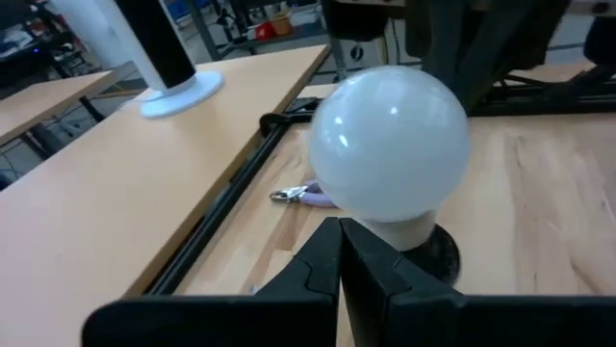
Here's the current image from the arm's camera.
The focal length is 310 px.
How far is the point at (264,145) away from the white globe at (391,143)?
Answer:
571 millimeters.
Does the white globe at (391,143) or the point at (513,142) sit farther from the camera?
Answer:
The point at (513,142).
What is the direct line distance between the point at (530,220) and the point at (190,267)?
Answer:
471 millimeters.
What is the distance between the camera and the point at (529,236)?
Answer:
363 millimeters.
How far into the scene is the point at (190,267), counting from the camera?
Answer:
473 millimeters.
